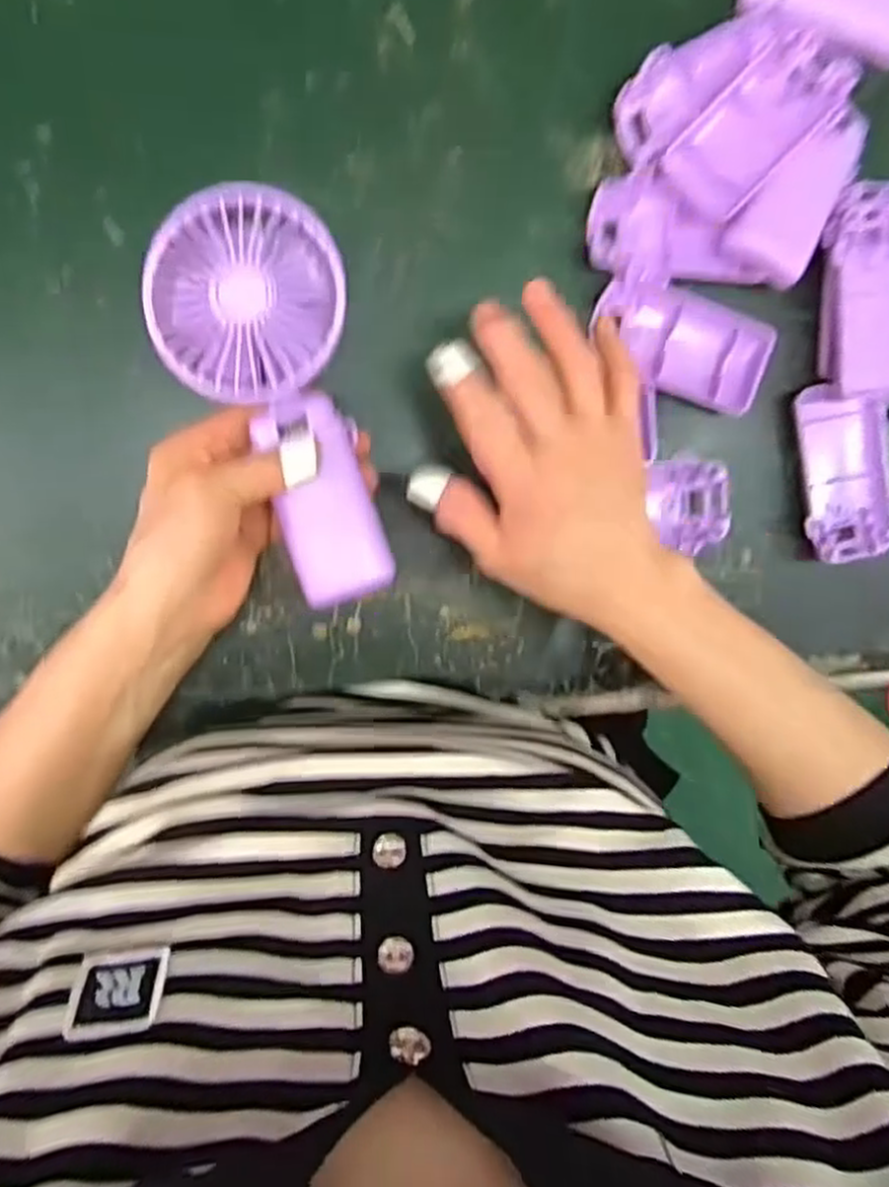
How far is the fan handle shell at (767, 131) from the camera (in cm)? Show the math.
Edges: (813, 33), (700, 217)
Actual span ≈ 10.5 cm
Apparent span = √((813 - 700)² + (217 - 33)²) = 216 px
Focal length ≈ 760 px
Depth = focal length × actual span / apparent span = 760 × 10.5 / 216 = 36.9 cm
